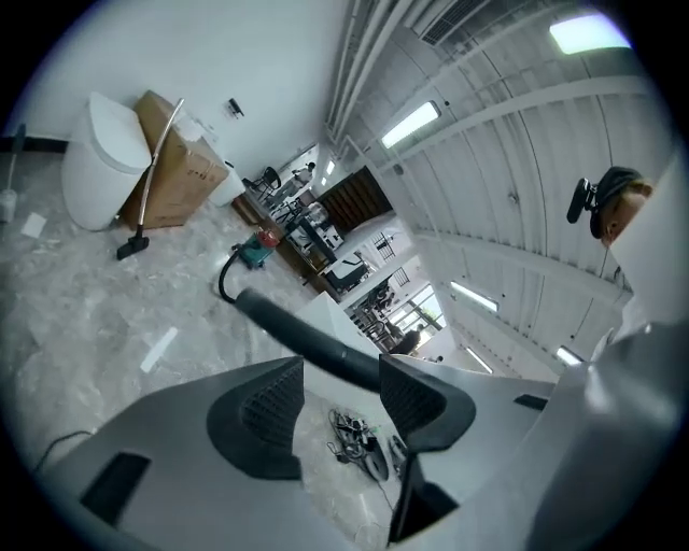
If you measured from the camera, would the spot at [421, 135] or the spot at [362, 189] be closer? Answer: the spot at [421, 135]
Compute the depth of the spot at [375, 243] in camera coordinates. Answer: about 847 centimeters
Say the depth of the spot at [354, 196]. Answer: about 424 centimeters
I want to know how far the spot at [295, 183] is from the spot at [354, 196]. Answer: about 169 centimeters
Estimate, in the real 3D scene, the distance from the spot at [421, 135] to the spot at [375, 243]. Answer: about 678 centimeters
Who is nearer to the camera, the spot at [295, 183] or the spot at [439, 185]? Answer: the spot at [439, 185]
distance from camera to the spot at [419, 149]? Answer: about 184 centimeters
